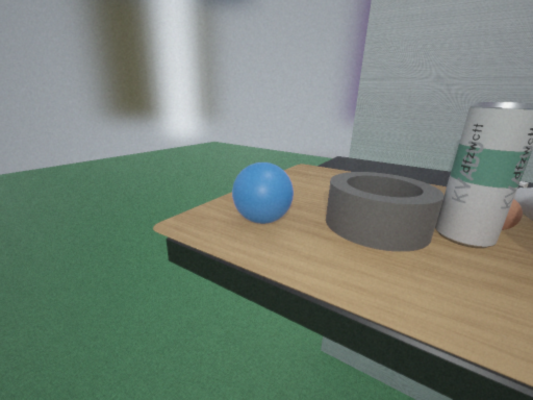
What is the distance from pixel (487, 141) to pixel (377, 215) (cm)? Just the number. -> 11.2
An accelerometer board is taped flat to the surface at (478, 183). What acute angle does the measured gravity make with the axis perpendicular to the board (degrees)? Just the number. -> 90
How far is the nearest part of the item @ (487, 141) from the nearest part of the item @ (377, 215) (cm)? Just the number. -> 0.6
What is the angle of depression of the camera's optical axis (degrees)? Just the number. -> 21
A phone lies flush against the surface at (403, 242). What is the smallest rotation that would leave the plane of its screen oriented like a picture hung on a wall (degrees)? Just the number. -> 0
